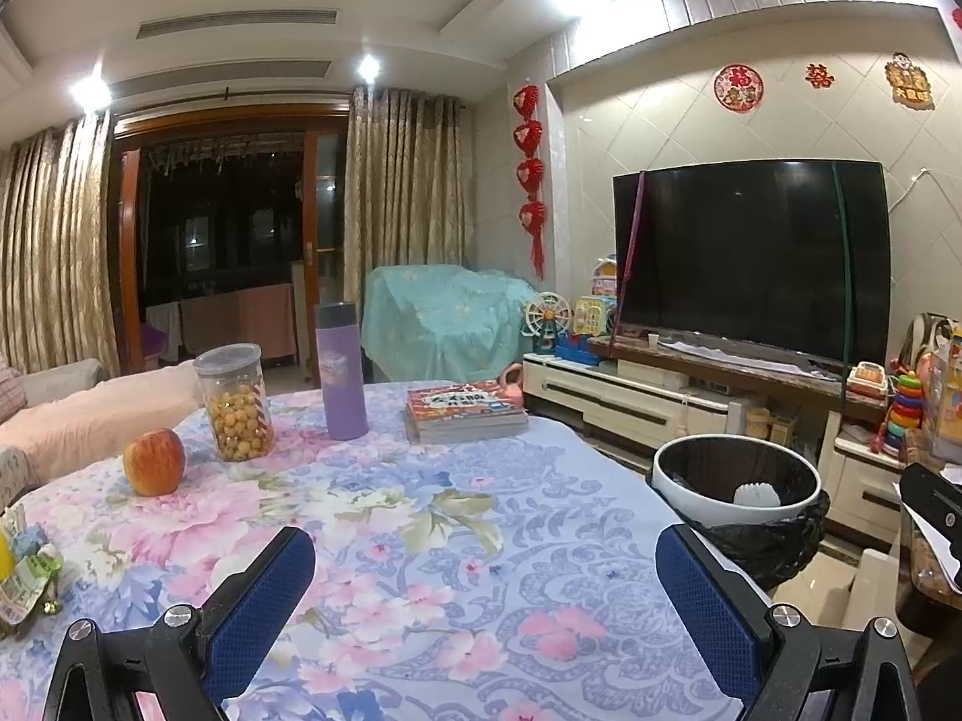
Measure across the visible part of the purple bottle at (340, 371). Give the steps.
True span ≈ 6.1 cm
Edge pixels: (319, 374), (362, 369)
Span in pixels = √((362 − 319)² + (374 − 369)²) = 43 px
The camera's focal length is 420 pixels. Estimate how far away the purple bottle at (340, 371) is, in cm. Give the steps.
Depth = focal length × true span ÷ span in pixels = 420 × 6.1 ÷ 43 = 59.6 cm
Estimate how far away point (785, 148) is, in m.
1.050
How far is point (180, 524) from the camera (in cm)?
33.6
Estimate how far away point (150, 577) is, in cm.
25.7
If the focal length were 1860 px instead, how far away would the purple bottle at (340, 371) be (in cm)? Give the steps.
Depth = focal length × true span ÷ span in pixels = 1860 × 6.1 ÷ 43 = 263.9 cm
